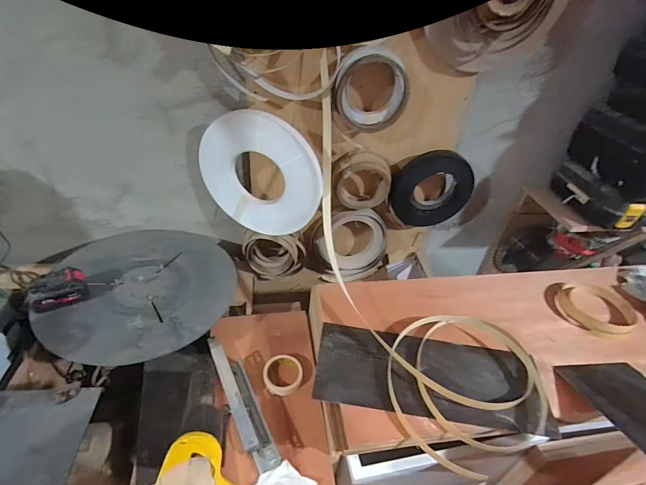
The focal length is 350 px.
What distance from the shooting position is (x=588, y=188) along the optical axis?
3.481ft

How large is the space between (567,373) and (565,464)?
19.91 inches

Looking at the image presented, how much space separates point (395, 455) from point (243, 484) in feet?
1.043

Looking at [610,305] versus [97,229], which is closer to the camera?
[610,305]

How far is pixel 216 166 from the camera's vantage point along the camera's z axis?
38.24 inches

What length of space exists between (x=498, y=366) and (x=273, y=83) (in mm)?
861

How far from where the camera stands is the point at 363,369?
2.485ft

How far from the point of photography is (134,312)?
0.867 meters

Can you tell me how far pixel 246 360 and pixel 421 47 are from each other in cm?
90.8

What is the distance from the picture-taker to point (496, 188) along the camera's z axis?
1.263 metres

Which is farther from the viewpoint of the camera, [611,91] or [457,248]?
[457,248]

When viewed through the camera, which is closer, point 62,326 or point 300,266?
point 62,326

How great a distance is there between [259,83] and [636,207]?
3.554 feet

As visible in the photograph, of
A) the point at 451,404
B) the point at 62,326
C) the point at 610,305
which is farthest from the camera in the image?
the point at 610,305

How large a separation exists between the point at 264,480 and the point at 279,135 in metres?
0.762

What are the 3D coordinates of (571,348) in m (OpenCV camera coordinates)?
(0.607, 0.257, 0.861)

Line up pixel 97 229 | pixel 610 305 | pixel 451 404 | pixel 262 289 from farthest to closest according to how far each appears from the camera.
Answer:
pixel 262 289 > pixel 97 229 > pixel 610 305 > pixel 451 404

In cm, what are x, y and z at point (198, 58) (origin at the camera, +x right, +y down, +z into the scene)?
(-30.6, -45.0, 86.6)

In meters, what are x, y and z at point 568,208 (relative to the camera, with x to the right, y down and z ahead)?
(0.795, -0.112, 1.146)

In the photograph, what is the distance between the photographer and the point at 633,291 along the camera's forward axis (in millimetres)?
1017

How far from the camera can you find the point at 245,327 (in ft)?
3.224

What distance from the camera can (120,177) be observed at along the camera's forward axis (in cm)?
107.6

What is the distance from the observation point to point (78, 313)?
84.1 cm
